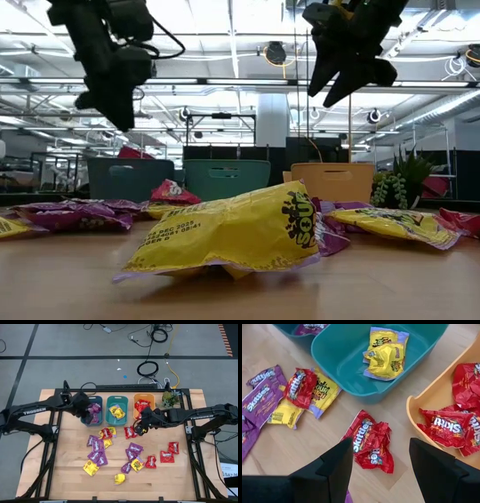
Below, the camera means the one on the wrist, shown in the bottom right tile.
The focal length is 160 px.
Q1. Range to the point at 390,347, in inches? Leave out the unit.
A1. 11.6

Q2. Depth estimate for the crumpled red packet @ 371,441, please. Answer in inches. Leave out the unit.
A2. 10.0

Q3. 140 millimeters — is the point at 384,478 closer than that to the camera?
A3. No.

